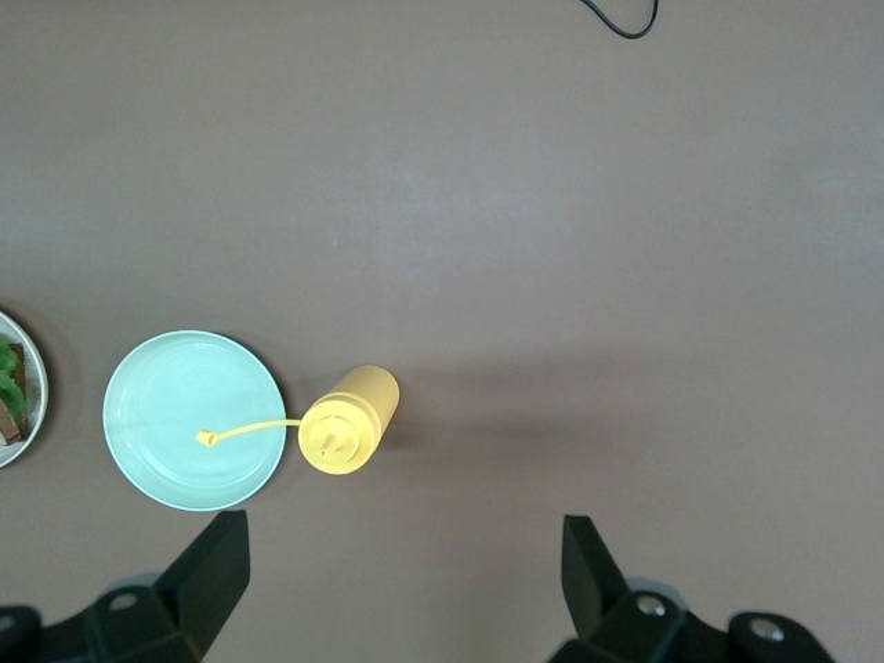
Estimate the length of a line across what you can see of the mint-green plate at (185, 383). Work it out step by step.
Physical size: about 19.7 cm
Opposite edges: (194, 330), (194, 510)
Apparent size = 510 - 330 = 180 px
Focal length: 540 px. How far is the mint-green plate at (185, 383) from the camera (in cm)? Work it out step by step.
Distance = focal length * physical size / apparent size = 540 * 19.7 / 180 = 59.1 cm
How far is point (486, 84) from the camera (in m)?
0.548
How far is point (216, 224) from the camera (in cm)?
57.0
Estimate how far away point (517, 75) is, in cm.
54.7
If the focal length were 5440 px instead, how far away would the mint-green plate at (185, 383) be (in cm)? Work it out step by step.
Distance = focal length * physical size / apparent size = 5440 * 19.7 / 180 = 595.4 cm
